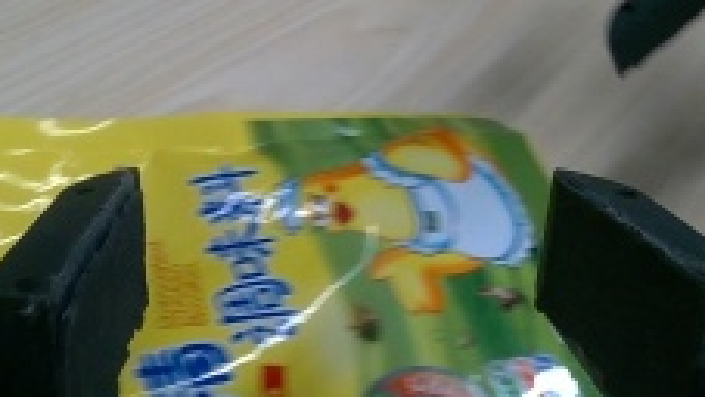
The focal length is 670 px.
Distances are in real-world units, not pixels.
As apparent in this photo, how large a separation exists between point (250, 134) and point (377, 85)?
0.066 meters

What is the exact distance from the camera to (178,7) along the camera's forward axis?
0.838ft

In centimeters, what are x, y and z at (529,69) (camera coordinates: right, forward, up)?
(7.3, 28.7, 5.4)

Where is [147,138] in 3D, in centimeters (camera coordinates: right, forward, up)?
(-6.5, 20.7, 1.9)

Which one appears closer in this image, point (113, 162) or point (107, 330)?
point (107, 330)

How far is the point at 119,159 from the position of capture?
199mm

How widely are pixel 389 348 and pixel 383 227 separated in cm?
3.6

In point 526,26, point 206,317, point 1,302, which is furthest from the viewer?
point 526,26

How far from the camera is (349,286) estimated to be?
18.2cm

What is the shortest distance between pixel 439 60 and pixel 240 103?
3.43 inches

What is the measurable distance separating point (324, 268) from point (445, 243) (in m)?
0.037

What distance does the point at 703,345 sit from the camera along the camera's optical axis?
2.91 inches

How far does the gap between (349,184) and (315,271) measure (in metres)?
0.033

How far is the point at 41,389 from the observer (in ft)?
0.216

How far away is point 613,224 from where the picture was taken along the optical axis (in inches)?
3.45

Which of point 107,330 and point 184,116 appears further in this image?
point 184,116

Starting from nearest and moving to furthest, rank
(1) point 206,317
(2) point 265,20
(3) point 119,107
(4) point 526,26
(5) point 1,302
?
(5) point 1,302
(1) point 206,317
(3) point 119,107
(2) point 265,20
(4) point 526,26

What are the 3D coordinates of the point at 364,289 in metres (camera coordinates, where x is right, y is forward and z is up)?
(0.003, 0.183, -0.024)

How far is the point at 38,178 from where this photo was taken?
18.7cm

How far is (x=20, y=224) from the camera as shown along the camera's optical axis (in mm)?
177

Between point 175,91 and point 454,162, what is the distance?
0.328 feet

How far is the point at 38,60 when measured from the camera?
225mm

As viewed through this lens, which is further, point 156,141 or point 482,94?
point 482,94
